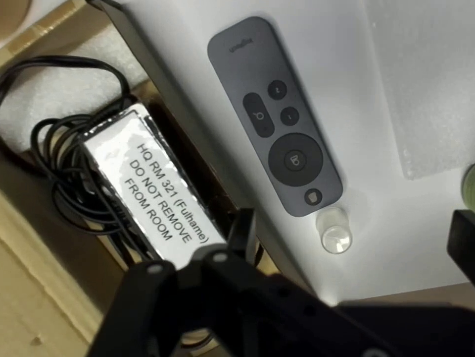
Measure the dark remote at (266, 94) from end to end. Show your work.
Actual size ≈ 13.9 cm
Edges: (232, 26), (322, 207)
Apparent size = √((322 - 232)² + (207 - 26)²) = 202 px
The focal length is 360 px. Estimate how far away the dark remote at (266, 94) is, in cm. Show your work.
Depth = focal length × actual size / apparent size = 360 × 13.9 / 202 = 24.8 cm
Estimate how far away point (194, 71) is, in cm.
24.8
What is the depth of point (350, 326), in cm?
7.7
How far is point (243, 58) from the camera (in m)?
0.24
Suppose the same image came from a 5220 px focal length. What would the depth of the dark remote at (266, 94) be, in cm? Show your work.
Depth = focal length × actual size / apparent size = 5220 × 13.9 / 202 = 359.2 cm
